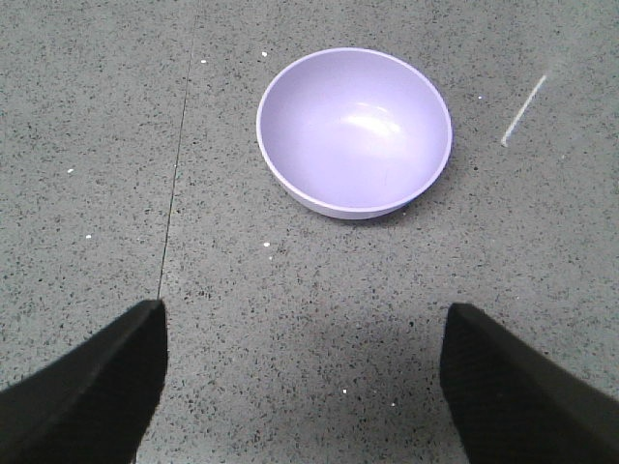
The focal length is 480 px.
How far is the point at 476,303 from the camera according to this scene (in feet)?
1.105

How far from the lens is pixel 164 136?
384 millimetres

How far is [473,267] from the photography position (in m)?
0.347

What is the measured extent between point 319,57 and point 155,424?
0.270 m

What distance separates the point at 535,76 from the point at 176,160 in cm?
31.6

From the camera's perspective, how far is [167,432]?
296 mm

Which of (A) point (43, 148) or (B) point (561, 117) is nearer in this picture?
(A) point (43, 148)

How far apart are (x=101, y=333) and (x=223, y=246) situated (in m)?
0.252

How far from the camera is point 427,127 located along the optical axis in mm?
349

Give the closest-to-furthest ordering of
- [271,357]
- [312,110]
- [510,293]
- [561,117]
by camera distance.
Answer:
[271,357] < [510,293] < [312,110] < [561,117]

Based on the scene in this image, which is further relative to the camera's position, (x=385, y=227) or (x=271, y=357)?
(x=385, y=227)

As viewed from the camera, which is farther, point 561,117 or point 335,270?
point 561,117

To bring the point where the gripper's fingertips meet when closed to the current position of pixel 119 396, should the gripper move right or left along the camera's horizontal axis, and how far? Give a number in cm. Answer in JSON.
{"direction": "left", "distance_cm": 3.5}

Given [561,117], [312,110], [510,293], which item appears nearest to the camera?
[510,293]

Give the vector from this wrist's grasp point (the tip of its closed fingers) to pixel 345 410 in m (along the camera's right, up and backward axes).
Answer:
(0.023, -0.093, -0.185)

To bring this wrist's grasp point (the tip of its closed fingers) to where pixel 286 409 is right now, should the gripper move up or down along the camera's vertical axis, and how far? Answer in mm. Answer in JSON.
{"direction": "down", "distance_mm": 92}

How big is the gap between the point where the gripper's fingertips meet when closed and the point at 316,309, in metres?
0.212

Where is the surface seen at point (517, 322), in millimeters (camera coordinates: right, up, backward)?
(143, -73, -332)

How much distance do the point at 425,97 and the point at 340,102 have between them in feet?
0.212

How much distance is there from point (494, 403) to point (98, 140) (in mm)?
365

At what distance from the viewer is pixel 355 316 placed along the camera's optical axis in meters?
0.329

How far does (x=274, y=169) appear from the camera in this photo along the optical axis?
31.0cm

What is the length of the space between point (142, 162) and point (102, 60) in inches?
4.40

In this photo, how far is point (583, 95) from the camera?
16.43 inches

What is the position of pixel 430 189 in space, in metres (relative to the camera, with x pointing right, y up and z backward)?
(0.094, 0.021, -0.371)

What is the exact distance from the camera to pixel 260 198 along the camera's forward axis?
0.363 meters

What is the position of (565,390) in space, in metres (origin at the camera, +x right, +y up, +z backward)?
(0.042, -0.029, -0.080)
